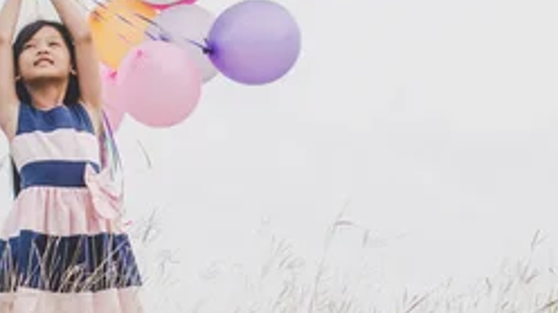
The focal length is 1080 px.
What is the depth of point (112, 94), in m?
4.04
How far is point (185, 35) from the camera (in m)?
4.10
